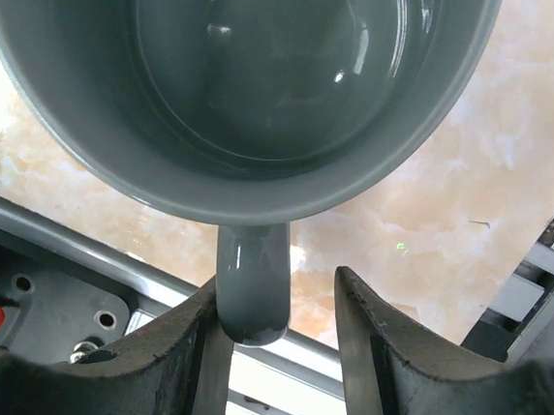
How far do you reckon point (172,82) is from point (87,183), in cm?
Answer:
approx 6.4cm
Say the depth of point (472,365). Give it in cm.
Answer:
It's about 6.7cm away.
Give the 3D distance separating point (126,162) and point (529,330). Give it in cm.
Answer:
That's roughly 21.7cm.
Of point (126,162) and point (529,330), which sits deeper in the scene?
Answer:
Point (529,330) is farther.
